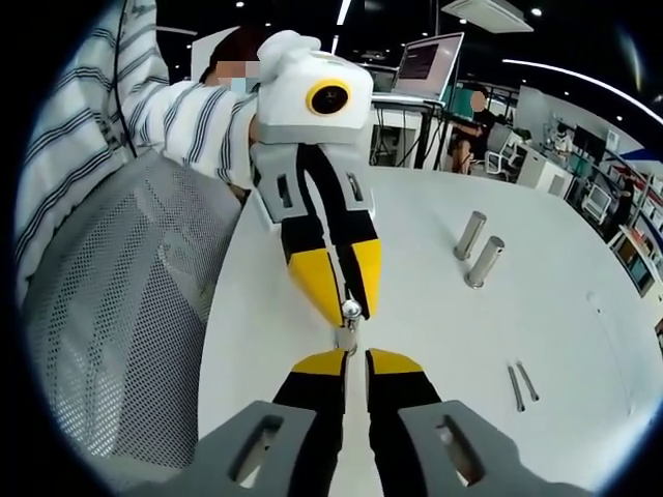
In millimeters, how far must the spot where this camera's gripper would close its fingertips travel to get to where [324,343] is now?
54

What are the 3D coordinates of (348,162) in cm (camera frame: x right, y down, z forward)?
(0.3, -6.8, 15.3)

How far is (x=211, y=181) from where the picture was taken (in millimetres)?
278

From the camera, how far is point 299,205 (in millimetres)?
127

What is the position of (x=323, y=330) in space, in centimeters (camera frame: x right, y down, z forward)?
(-1.8, 6.7, 18.2)

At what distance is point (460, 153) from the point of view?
176.3cm

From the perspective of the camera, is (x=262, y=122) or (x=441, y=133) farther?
(x=441, y=133)

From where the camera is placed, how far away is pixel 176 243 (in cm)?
20.7

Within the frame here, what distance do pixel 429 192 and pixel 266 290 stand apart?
0.343m

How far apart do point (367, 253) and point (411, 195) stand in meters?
0.286

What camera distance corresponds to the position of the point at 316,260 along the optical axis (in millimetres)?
119

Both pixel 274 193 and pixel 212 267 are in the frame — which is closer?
pixel 274 193

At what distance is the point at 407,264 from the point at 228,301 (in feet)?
0.654

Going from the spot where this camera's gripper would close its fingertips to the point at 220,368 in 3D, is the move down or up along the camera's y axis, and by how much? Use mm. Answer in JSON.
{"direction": "down", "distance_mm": 34}

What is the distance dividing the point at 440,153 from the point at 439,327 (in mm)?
1898

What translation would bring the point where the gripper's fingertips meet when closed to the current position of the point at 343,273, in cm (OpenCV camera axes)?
(-0.5, -4.9, 1.4)

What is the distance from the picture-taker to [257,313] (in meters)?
0.190

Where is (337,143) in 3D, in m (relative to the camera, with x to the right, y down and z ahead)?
(-0.006, -0.083, 0.152)

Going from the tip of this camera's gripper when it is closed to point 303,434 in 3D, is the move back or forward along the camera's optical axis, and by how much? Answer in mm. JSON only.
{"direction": "back", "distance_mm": 79}

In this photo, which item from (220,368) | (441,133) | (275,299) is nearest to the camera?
(220,368)

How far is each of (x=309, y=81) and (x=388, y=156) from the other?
263.3 centimetres

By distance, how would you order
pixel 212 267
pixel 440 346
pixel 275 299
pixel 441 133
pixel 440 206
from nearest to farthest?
pixel 440 346
pixel 275 299
pixel 212 267
pixel 440 206
pixel 441 133

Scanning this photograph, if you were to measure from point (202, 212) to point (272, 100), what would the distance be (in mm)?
219

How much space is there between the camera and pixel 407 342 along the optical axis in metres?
0.176

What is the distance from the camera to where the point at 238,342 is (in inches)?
6.51

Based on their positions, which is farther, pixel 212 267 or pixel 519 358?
pixel 212 267

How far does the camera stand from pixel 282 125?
0.386 ft
